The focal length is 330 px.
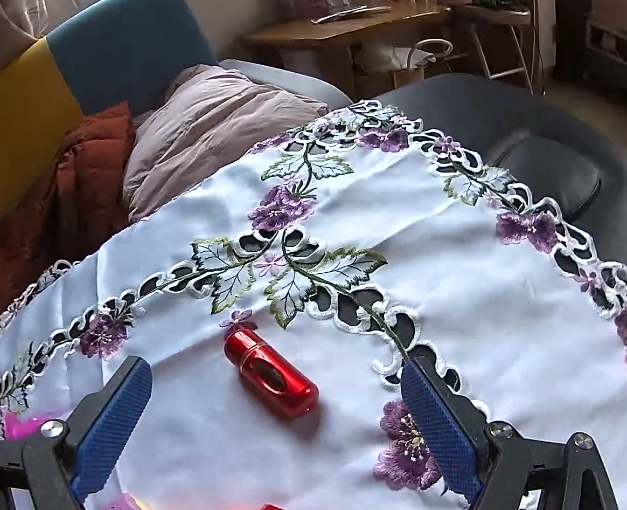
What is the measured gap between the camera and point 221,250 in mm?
293

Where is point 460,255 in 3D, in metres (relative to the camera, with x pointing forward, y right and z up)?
(0.234, 0.112, 0.000)

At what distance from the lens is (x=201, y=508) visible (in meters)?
0.152

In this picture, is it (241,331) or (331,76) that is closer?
(241,331)

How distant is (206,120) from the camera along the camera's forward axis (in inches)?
18.53

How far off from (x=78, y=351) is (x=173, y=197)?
0.881ft

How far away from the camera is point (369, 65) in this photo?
81.3 centimetres

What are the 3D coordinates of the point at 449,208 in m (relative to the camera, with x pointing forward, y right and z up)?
(0.267, 0.118, 0.040)

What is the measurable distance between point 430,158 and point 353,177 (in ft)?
0.276

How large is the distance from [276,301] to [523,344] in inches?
7.06

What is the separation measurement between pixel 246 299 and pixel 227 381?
6.7cm

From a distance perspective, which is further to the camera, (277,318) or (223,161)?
(223,161)

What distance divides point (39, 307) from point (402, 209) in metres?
0.429

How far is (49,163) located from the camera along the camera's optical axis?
61.4cm

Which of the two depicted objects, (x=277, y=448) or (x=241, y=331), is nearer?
(x=277, y=448)

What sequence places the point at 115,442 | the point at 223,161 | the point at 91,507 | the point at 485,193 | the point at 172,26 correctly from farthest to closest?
the point at 172,26, the point at 223,161, the point at 485,193, the point at 91,507, the point at 115,442

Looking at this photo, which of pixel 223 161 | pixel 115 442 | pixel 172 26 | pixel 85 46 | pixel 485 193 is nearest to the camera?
pixel 115 442

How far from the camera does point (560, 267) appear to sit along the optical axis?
20.4 centimetres

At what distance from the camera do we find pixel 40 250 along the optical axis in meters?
0.460

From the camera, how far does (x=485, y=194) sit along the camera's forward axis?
268 mm

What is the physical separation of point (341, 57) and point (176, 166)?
0.527 m

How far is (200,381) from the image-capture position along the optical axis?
21.4 cm

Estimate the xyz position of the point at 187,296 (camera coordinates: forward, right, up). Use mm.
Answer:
(267, -107, -35)
